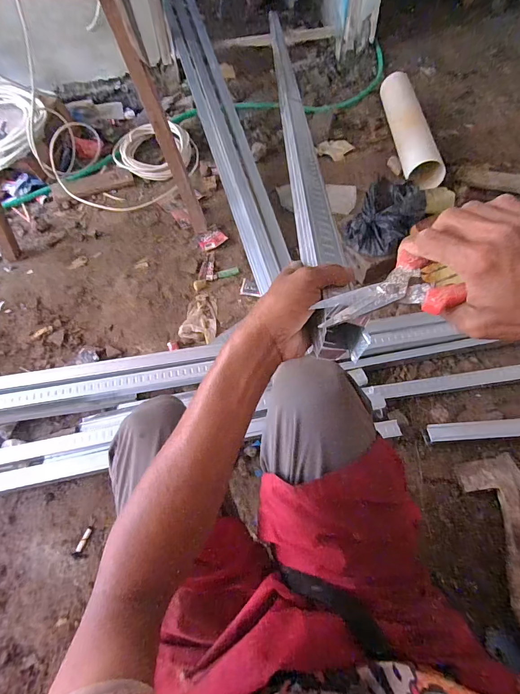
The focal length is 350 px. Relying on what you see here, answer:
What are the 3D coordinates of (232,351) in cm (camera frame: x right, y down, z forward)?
(-2.2, 0.3, 28.4)

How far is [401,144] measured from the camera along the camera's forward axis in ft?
4.04

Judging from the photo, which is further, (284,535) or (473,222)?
(284,535)

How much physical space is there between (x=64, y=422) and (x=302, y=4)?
264.2 cm

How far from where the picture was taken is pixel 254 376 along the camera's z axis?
293mm

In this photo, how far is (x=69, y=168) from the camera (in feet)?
4.38

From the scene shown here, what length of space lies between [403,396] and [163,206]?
1040mm

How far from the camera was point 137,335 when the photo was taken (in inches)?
38.24

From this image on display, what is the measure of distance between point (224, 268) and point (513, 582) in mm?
984

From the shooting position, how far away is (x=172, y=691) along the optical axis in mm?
335

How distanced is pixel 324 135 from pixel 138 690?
157.7cm

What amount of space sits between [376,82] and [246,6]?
123.6cm

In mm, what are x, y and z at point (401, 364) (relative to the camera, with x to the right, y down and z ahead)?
(338, 41, 840)

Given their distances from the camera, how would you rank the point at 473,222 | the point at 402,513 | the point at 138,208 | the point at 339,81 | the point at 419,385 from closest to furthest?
the point at 473,222 → the point at 402,513 → the point at 419,385 → the point at 138,208 → the point at 339,81

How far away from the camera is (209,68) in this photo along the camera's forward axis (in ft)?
4.56

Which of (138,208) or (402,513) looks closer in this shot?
(402,513)

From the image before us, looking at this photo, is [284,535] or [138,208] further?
[138,208]

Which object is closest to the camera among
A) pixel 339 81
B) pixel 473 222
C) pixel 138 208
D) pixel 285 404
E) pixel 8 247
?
pixel 473 222

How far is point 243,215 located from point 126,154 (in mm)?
643

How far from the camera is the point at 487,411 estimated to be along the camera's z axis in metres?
0.78

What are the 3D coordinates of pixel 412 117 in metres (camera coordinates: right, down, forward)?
(0.552, -0.832, 1.275)

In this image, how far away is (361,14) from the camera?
1494 mm

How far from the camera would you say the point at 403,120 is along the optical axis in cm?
129.7
